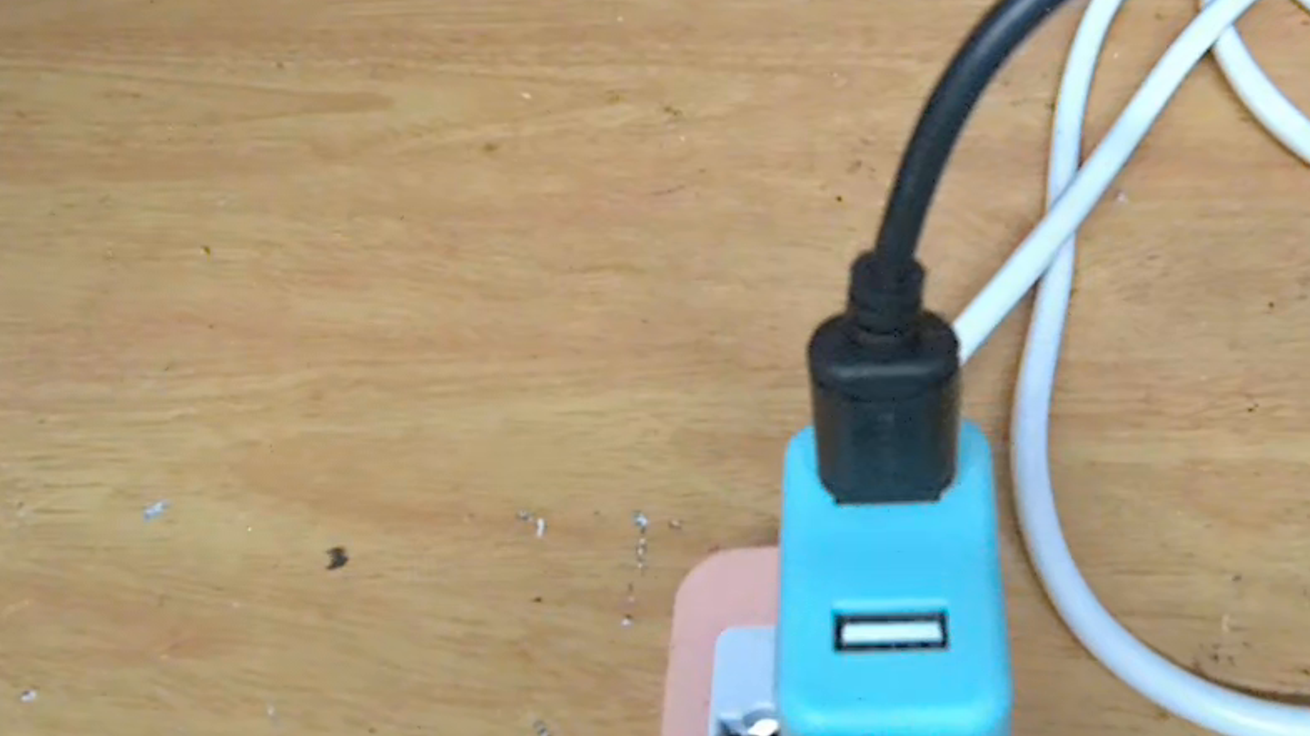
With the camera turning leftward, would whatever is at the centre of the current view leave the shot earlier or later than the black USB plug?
later

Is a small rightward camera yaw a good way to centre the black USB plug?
yes

